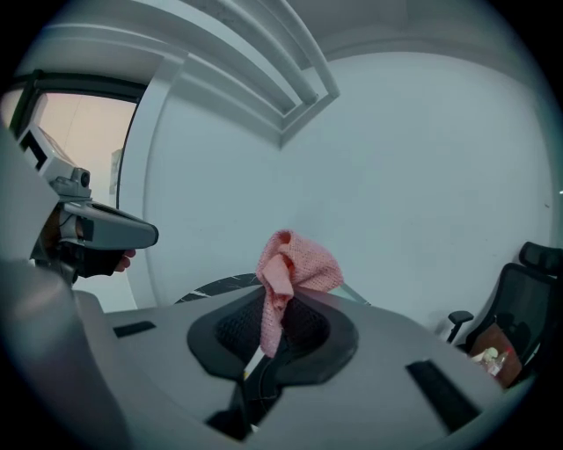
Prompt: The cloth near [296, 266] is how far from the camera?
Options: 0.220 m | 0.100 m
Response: 0.100 m

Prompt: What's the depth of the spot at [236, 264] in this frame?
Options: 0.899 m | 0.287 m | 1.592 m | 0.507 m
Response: 0.899 m

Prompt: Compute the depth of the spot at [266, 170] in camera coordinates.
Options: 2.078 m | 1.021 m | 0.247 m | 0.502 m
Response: 1.021 m

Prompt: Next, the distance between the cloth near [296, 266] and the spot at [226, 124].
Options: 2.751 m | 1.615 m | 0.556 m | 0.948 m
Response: 0.948 m

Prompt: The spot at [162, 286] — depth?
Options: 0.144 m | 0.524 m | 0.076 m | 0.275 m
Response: 0.524 m

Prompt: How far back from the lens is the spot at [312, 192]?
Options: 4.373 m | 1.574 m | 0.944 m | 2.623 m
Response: 0.944 m

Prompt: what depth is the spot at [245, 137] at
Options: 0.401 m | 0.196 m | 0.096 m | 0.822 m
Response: 0.822 m

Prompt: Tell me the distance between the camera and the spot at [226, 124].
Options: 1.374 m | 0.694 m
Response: 0.694 m

